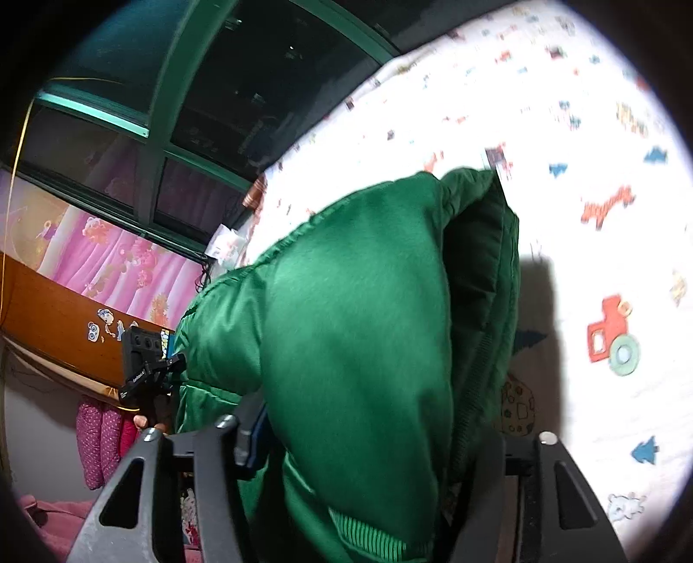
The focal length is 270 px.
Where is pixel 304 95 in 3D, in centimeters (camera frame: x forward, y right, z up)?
(46.7, -9.6, 45.3)

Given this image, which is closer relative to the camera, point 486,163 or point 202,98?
point 486,163

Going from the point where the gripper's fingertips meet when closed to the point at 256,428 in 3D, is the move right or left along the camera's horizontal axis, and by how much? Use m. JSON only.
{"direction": "left", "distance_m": 0.031}

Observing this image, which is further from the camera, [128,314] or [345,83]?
[128,314]

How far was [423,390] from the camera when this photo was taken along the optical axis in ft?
0.197

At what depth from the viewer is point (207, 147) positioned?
0.599m

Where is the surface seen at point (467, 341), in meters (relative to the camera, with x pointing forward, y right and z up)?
(0.089, 0.044, -0.016)

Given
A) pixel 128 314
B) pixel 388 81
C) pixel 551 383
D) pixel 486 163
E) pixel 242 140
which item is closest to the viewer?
pixel 551 383

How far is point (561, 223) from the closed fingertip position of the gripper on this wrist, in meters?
0.166

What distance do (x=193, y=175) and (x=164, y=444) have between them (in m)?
0.876

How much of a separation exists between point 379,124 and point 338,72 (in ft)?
0.674

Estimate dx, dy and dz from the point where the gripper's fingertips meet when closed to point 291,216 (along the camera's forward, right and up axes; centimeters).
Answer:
(38.4, -11.4, 19.8)

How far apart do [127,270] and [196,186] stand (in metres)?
0.471

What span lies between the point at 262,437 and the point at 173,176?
0.926 meters

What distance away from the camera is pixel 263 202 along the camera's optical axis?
2.372ft

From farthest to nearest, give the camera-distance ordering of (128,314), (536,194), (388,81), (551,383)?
(128,314), (388,81), (536,194), (551,383)

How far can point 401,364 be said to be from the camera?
6.3cm

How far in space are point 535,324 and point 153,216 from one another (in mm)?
1224

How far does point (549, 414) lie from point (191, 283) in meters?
1.250

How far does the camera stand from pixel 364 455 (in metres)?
0.061

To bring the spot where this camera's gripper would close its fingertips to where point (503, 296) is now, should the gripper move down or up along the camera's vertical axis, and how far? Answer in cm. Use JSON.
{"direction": "up", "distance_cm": 3.6}

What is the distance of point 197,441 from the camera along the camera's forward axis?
0.065 meters

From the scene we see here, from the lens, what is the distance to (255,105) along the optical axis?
0.489 meters

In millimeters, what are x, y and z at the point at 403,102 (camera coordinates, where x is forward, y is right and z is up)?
(331, 89, 305)

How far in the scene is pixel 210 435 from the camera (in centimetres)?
6.9

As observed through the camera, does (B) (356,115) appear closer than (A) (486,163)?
No

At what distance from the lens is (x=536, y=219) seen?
147 millimetres
